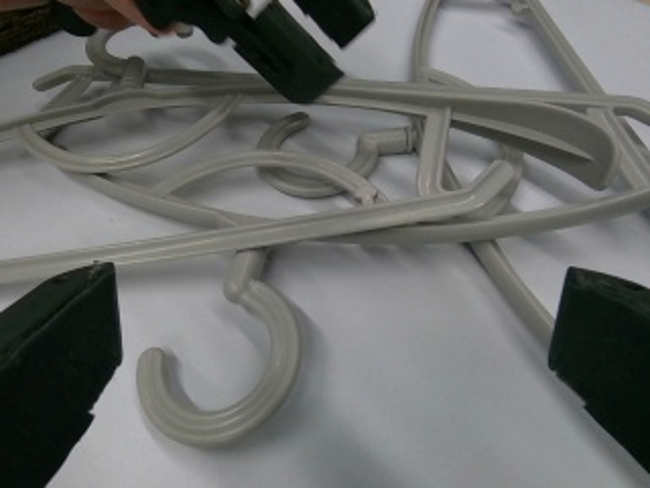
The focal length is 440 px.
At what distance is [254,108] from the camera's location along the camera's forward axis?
0.26 m

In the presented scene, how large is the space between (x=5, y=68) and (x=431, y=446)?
347mm

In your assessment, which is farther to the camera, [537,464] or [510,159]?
[510,159]

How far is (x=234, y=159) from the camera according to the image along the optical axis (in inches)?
8.87

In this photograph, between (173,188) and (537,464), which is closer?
(537,464)

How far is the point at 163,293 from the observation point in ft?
0.62

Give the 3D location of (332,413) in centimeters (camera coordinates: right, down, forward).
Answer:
(0.2, 6.2, 16.2)

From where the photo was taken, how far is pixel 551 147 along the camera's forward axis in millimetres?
201

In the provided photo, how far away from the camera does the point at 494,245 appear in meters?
0.20

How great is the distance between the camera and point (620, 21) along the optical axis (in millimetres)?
317

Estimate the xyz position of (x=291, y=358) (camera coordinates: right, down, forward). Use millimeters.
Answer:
(-13, 44, 168)

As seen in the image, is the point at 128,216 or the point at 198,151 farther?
the point at 198,151

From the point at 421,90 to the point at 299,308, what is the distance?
11.6 centimetres

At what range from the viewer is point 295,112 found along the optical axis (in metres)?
0.25

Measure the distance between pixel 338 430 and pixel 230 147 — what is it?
0.16m

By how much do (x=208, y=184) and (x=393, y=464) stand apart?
0.16m

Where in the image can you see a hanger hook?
(281, 362)

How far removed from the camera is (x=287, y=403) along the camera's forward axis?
164 mm
